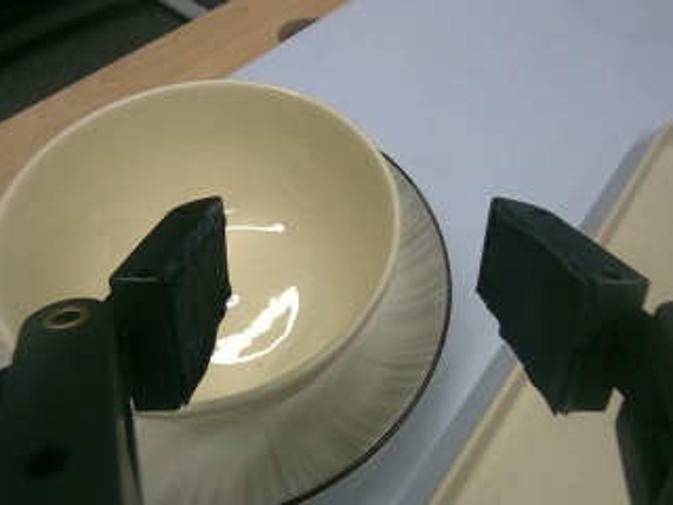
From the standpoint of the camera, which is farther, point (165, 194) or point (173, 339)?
point (165, 194)

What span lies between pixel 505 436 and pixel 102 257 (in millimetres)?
163

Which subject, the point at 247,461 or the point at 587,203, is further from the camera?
the point at 587,203

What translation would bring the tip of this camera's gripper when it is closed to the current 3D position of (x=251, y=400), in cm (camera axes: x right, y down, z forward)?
(-2.2, 4.1, 0.2)

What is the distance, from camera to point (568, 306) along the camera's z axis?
7.8 cm

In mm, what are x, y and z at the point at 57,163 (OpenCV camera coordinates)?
(-93, -30, 149)

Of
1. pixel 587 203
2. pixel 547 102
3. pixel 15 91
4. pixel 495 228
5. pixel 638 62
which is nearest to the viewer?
pixel 495 228

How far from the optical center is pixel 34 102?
1.32 meters

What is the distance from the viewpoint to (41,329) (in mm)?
68

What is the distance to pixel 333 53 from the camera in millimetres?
307

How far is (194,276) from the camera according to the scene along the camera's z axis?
8.4 centimetres

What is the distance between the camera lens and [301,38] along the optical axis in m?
0.32

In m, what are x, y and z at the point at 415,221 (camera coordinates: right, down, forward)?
(0.033, -0.013, 0.194)

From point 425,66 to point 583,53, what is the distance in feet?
0.36

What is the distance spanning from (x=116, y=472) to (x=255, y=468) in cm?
10.8

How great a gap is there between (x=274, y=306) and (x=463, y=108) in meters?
0.17

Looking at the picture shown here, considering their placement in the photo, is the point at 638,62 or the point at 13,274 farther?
the point at 638,62

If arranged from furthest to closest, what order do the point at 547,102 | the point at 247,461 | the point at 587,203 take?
the point at 547,102, the point at 587,203, the point at 247,461

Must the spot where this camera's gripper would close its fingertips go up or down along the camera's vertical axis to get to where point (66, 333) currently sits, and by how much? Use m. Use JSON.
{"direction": "down", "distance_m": 0.017}

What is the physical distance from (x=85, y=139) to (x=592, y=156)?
0.25 m

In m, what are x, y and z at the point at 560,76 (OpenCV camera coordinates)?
(0.145, -0.114, 0.297)

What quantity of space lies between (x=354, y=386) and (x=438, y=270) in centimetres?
5.5

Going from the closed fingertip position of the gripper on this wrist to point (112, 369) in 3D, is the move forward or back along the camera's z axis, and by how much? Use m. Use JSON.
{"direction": "back", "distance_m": 0.046}

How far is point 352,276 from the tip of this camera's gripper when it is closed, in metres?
0.07

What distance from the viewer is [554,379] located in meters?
0.08

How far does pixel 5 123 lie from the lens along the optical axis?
295 millimetres

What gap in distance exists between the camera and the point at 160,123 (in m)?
0.17
